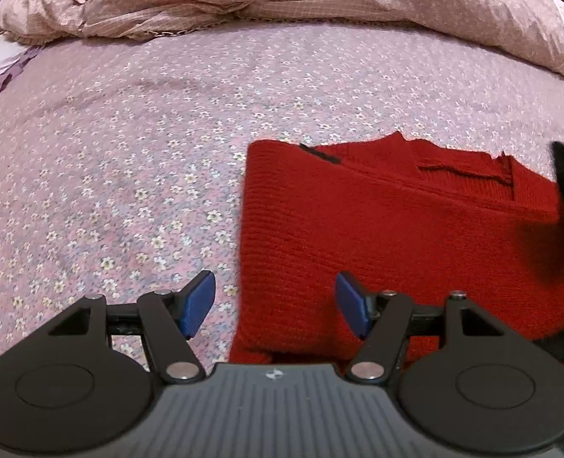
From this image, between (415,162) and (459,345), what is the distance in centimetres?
24.4

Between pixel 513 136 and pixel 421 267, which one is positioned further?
pixel 513 136

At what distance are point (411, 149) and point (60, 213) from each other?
1.107ft

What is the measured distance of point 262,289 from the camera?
7.05 inches

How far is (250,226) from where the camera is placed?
20.3 cm

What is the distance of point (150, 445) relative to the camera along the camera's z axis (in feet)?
0.132

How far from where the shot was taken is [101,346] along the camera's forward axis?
63mm

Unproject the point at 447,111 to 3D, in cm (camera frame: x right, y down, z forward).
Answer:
(21.5, -14.8, 34.3)

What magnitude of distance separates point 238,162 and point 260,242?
111mm

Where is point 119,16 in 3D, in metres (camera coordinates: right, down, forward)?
(-0.304, -0.390, 0.423)

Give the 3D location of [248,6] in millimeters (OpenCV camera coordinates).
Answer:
(-60, -401, 460)

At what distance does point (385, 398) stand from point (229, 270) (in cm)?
17.5

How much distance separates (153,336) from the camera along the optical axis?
0.240ft

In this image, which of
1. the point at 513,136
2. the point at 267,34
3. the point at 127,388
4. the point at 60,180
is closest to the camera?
the point at 127,388

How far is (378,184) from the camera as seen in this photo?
0.757 ft

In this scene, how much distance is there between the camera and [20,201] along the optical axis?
0.241m

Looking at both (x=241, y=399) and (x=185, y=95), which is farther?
(x=185, y=95)

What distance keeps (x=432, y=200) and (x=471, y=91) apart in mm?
292

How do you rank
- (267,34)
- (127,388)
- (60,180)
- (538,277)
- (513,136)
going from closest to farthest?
(127,388) < (538,277) < (60,180) < (513,136) < (267,34)

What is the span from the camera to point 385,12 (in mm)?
461

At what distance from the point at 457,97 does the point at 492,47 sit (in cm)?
33.6

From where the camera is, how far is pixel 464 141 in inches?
12.27

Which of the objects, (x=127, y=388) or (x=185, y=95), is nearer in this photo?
(x=127, y=388)
